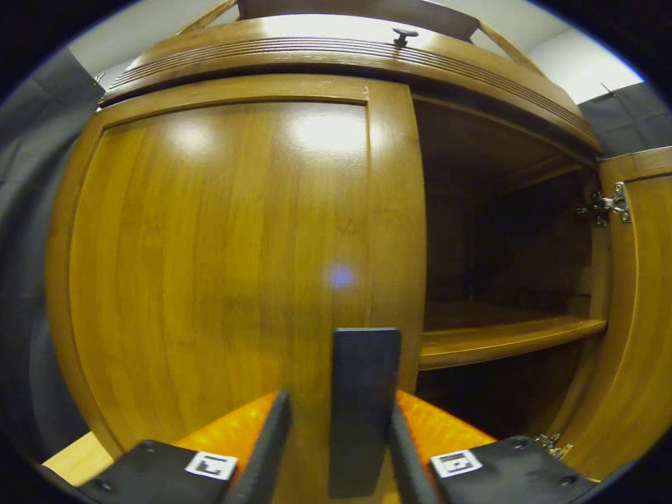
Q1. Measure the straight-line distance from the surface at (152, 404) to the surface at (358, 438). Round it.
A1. 14 centimetres.

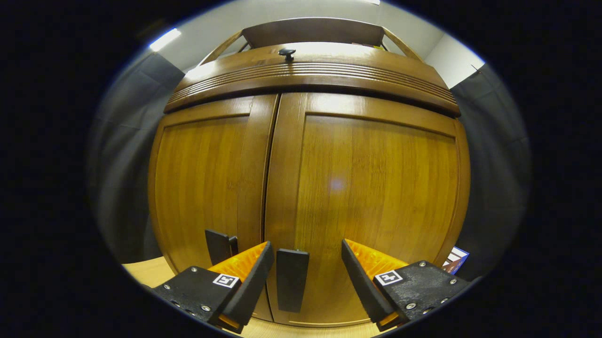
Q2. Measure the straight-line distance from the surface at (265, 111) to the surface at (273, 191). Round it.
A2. 11 centimetres.

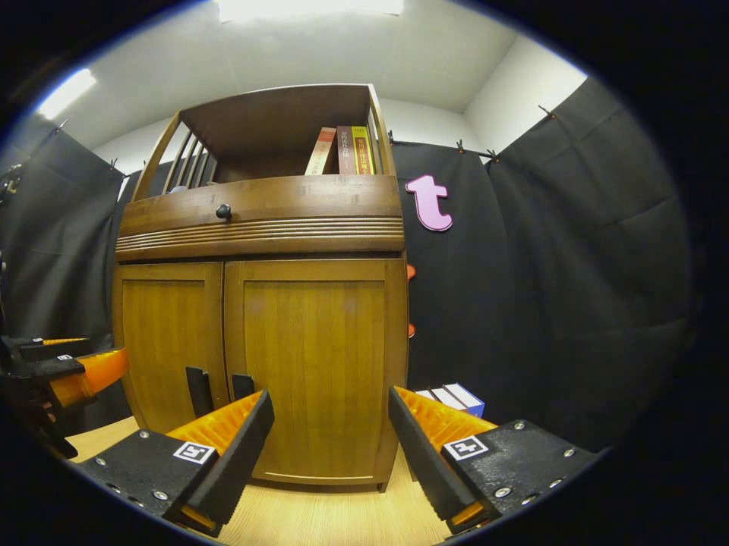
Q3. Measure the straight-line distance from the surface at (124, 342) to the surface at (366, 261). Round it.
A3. 52 centimetres.

